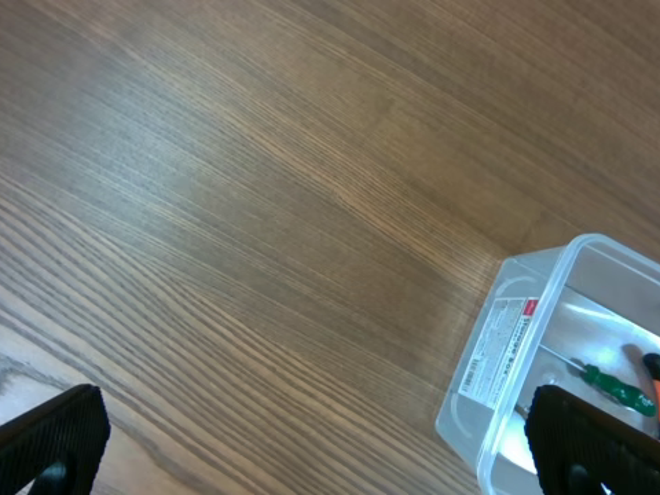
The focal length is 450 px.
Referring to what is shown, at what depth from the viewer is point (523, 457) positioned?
0.38 m

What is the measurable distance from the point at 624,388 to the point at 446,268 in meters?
0.19

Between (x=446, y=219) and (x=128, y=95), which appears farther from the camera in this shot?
(x=446, y=219)

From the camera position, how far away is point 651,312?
0.36 meters

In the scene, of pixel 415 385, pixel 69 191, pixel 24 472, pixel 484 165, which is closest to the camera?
pixel 24 472

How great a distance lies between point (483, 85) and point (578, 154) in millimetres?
108

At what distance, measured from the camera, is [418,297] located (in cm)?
37.0

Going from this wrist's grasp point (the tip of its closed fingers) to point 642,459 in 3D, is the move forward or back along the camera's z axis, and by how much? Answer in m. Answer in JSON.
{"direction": "back", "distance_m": 0.031}

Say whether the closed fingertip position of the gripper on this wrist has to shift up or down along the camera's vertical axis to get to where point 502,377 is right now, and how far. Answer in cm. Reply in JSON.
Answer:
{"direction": "down", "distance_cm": 5.0}

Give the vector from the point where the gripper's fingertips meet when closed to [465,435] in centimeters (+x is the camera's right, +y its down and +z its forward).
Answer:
(9.9, 9.9, 22.1)

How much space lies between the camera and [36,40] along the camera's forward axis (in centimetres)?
33.2

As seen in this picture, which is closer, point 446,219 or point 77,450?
point 77,450

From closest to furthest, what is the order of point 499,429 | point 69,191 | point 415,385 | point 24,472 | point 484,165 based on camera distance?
point 24,472
point 499,429
point 69,191
point 415,385
point 484,165

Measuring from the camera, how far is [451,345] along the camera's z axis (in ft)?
1.22

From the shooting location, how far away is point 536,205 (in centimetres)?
39.6

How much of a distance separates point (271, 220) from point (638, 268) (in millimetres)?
260

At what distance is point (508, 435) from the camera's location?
0.37m

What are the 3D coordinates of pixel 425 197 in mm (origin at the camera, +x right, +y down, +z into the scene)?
(80, -42, 378)

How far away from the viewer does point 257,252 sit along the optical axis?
349 millimetres

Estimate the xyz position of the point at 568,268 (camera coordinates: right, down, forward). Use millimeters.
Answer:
(153, 14, 287)

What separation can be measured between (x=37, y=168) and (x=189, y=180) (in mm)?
110

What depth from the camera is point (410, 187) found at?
376 mm

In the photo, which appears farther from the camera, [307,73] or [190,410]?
[307,73]

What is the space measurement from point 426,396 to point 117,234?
0.27 metres

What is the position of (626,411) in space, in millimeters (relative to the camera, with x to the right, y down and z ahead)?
(262, 146, 396)

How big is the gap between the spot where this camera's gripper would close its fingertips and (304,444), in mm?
277

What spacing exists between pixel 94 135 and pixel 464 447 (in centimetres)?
35.3
